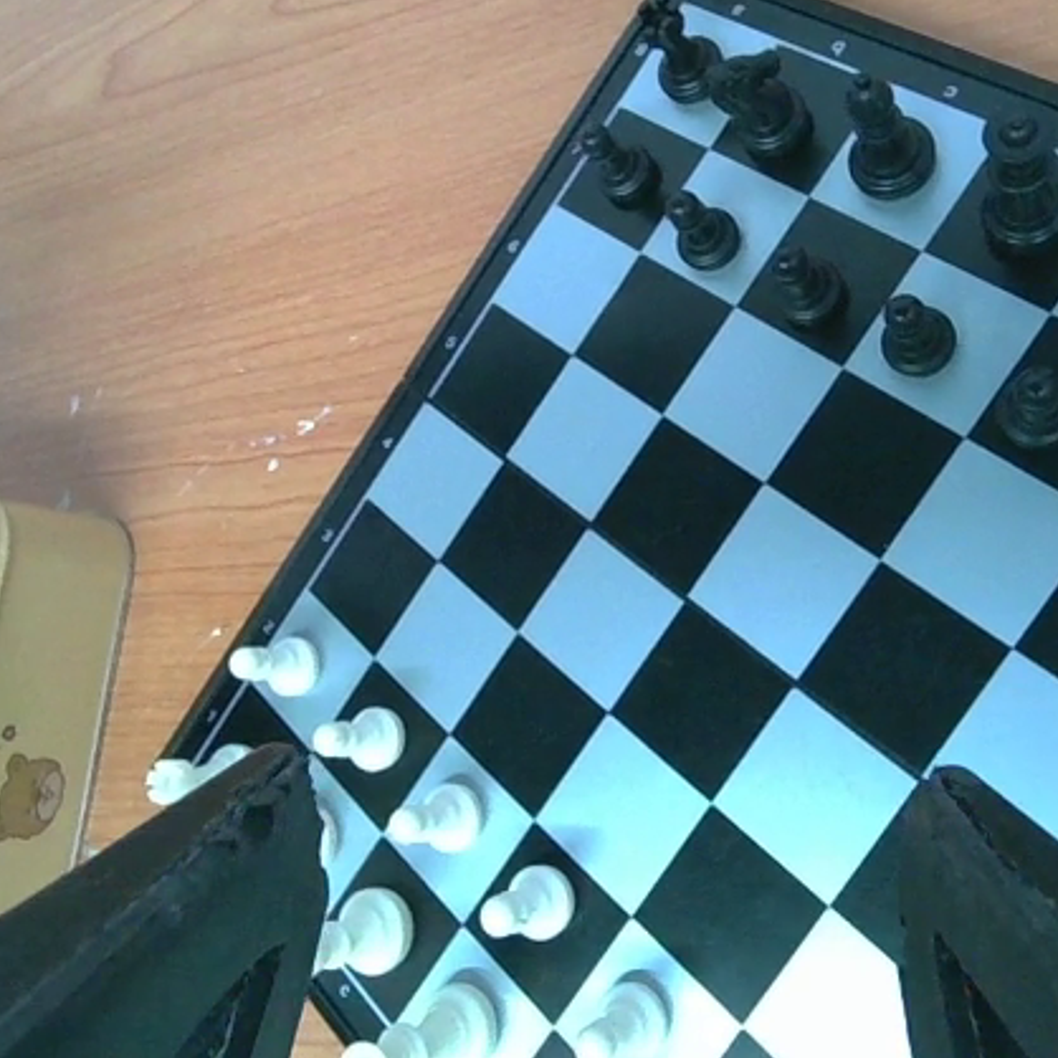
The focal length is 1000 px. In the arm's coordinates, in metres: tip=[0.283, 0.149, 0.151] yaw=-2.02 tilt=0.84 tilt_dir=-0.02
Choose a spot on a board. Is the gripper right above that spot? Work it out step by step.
Board: at (684, 573)
Where the gripper would land: (882, 755)
Offset right in the picture ≈ -0.043 m
Offset up in the picture ≈ 0.040 m
Picture right, in the arm's axes = (cos(yaw), sin(yaw)) = (cos(-2.02), sin(-2.02)) = (-0.434, -0.901)
Picture up, in the arm's axes = (-sin(yaw), cos(yaw)) = (0.901, -0.434)
Move = offset right × picture right + offset up × picture up = -0.043 × (-0.434, -0.901) + 0.040 × (0.901, -0.434) = (0.055, 0.021) m
Target = tip + move = (0.283, 0.149) + (0.055, 0.021) = (0.338, 0.170) m
Distance to move = √(0.055² + 0.021²) = 0.059 m
Lined up (within 0.02 m)? 0.059 ≥ 0.02, so no
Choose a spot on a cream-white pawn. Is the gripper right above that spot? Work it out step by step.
Cream-white pawn: at (537, 907)
Where the gripper would land: (882, 755)
Offset right in the picture ≈ -0.074 m
Offset up in the picture ≈ -0.032 m
Picture right, in the arm's axes = (cos(yaw), sin(yaw)) = (cos(-2.02), sin(-2.02)) = (-0.434, -0.901)
Picture up, in the arm's axes = (-sin(yaw), cos(yaw)) = (0.901, -0.434)
Move = offset right × picture right + offset up × picture up = -0.074 × (-0.434, -0.901) + (-0.032) × (0.901, -0.434) = (0.003, 0.081) m
Target = tip + move = (0.283, 0.149) + (0.003, 0.081) = (0.286, 0.230) m
Distance to move = √(0.003² + 0.081²) = 0.081 m
Lined up (within 0.02 m)? 0.081 ≥ 0.02, so no
